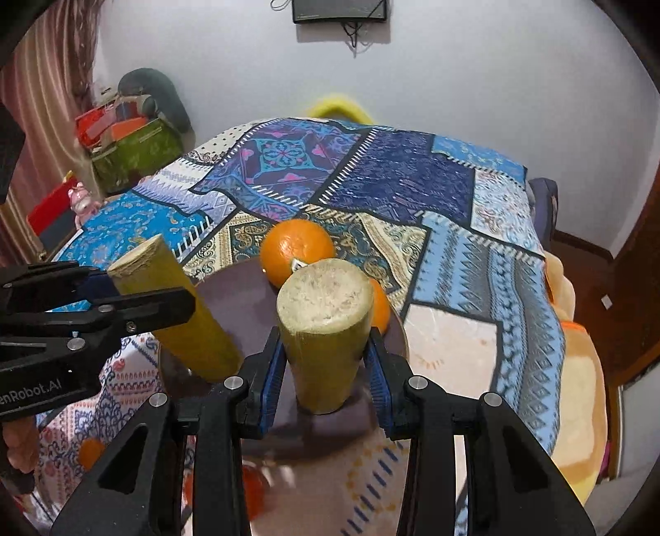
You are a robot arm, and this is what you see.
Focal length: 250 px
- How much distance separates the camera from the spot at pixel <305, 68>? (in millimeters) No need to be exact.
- 891 millimeters from the camera.
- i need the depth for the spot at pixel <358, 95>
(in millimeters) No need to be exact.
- Close to 949 millimeters.
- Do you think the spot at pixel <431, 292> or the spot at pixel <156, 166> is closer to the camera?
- Pretty sure it's the spot at pixel <431, 292>.
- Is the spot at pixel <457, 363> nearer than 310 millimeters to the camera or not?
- Yes
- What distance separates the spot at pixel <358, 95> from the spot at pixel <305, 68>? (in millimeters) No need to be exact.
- Estimated: 281 millimeters.
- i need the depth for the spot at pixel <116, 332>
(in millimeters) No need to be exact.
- The camera is 70 millimeters from the spot at pixel <116, 332>.
